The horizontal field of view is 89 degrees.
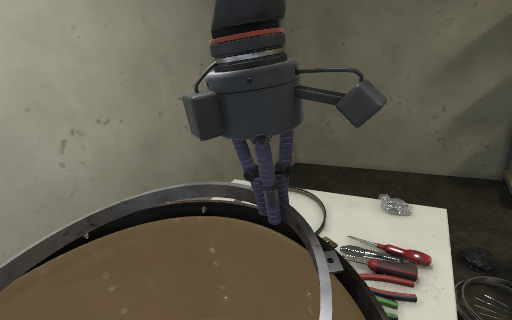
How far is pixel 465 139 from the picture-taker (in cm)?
216.4

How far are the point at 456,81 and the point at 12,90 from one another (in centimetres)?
268.5

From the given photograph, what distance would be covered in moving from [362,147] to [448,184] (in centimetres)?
77.0

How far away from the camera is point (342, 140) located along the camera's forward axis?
8.854ft

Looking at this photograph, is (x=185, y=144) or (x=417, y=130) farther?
(x=417, y=130)

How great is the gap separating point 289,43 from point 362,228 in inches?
88.36

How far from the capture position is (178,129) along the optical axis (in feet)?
5.101

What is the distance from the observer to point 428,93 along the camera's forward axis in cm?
216.1

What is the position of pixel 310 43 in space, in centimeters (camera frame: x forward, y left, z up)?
(246.3, -51.3, 109.7)

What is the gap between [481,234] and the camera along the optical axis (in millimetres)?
1670

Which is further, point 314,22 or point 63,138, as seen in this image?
point 314,22

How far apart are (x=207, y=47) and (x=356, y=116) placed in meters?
1.724

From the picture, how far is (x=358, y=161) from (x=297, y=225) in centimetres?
266.4

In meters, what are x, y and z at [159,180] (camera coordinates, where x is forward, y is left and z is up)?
(1.466, 0.541, -0.115)

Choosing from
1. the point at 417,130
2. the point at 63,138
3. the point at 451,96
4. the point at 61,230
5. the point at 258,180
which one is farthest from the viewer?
the point at 417,130

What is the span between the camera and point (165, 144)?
1483mm

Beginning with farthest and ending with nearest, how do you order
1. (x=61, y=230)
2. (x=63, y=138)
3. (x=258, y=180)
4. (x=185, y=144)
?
(x=185, y=144) > (x=63, y=138) > (x=61, y=230) > (x=258, y=180)

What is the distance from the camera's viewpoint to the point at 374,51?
223.0cm

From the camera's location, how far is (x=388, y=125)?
241.7cm

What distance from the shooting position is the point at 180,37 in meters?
1.516

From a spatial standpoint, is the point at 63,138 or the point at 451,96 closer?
the point at 63,138

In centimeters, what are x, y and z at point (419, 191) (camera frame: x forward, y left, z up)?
(219.2, -137.0, -26.4)

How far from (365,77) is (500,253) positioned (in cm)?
158.9
